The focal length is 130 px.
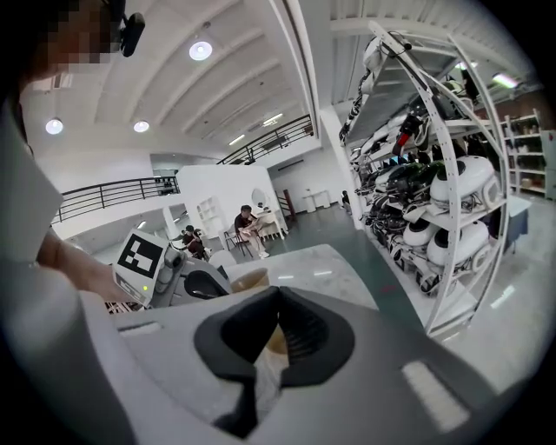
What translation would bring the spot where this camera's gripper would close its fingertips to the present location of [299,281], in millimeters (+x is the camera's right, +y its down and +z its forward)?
(86, 173, 358)

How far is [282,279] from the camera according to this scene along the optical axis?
1.674 ft

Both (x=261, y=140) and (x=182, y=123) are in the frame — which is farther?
(x=261, y=140)

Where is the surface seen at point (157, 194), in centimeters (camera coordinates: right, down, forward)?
(-508.9, -114.0, 432.1)

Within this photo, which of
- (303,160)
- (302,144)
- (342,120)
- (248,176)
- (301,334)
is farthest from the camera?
(303,160)

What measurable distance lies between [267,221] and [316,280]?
3.154 m

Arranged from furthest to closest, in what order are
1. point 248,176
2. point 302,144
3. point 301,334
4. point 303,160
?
point 303,160 > point 302,144 > point 248,176 > point 301,334

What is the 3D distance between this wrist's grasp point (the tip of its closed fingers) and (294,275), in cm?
44.9

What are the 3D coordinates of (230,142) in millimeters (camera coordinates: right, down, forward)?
(-3158, -5263, 7661)

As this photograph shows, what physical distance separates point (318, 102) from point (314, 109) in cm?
76.6

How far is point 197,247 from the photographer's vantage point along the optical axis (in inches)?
140.48

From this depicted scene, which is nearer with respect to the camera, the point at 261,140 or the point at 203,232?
the point at 203,232

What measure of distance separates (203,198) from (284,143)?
155.98 inches

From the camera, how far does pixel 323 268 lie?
494mm

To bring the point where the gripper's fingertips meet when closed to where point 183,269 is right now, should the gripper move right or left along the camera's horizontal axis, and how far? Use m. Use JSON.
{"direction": "left", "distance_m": 0.156}

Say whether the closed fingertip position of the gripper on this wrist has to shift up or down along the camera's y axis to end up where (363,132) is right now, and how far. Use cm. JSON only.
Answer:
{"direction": "up", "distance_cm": 129.4}

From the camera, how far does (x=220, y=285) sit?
0.210m

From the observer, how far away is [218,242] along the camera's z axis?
448.5 cm

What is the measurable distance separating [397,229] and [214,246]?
5.081 metres

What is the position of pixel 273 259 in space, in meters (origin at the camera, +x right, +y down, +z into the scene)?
(-0.028, 0.220, 0.735)

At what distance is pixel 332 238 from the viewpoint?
2.597 metres

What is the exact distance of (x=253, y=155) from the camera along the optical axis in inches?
220.83

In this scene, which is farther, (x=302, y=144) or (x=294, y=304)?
(x=302, y=144)

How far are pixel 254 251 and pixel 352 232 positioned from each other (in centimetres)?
239.1

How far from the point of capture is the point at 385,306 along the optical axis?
0.807m

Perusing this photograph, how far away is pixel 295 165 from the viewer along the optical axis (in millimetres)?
5721

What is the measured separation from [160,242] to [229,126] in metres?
8.682
